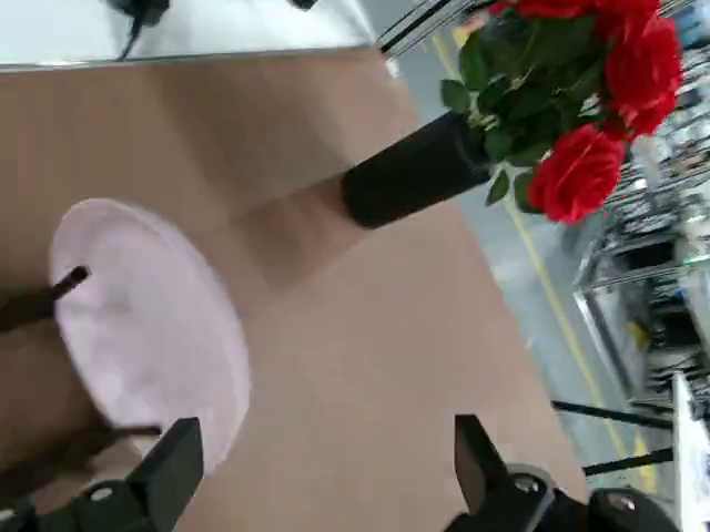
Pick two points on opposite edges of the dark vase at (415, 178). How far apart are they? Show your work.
Real size ≈ 9.0 cm
Edge pixels: (395, 143), (430, 205)
Size in pixels = √((430 - 395)² + (205 - 143)²) = 71 px
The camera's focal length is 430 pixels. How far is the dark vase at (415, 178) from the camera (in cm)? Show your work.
Distance = focal length · real size / size in pixels = 430 · 9.0 / 71 = 54.5 cm
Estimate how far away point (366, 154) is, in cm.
66.7
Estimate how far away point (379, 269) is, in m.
0.620
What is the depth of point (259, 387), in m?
0.436
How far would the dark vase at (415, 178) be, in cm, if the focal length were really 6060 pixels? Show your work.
Distance = focal length · real size / size in pixels = 6060 · 9.0 / 71 = 768.2 cm
